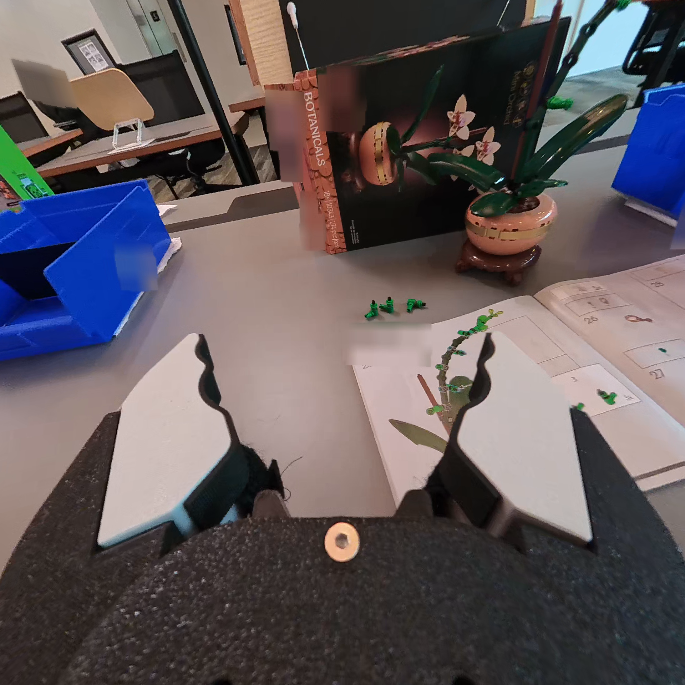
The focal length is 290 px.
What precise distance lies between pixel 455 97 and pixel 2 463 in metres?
0.55

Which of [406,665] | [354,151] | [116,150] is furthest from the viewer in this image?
[116,150]

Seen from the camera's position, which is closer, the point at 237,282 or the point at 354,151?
the point at 354,151

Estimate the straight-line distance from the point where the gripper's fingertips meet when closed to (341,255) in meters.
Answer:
0.29

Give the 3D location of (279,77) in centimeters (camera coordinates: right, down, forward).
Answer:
(-8.2, -34.2, 37.1)

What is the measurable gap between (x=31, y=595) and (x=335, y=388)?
215 millimetres

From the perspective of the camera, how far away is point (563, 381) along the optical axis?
227mm

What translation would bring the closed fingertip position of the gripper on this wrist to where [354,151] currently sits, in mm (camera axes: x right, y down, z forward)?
(14, -207, 180)

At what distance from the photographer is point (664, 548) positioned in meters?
0.05

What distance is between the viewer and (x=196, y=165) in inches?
63.83

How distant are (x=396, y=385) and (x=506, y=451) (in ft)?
0.60

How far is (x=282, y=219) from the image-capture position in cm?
52.7

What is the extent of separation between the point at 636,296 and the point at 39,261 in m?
0.71

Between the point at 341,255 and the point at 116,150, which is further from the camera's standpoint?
the point at 116,150

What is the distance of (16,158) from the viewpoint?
24.19 inches

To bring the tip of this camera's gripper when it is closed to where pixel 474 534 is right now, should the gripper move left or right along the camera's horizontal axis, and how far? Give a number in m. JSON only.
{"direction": "right", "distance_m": 0.023}

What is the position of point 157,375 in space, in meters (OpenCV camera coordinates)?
(-0.061, 0.011, 0.095)

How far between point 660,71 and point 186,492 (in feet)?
9.40

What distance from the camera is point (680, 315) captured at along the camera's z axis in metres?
0.25

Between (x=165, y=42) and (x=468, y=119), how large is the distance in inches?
232.18

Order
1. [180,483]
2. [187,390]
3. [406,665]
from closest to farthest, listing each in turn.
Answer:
[406,665] → [180,483] → [187,390]

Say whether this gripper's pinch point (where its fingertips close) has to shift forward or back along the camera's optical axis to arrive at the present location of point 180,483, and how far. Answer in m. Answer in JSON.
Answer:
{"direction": "back", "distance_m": 0.081}

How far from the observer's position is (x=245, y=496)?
8.00 inches

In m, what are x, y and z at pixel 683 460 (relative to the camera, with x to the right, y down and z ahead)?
(0.211, 0.073, 0.178)

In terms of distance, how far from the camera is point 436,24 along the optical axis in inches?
13.46

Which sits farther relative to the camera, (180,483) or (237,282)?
(237,282)

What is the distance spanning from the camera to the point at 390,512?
185 mm
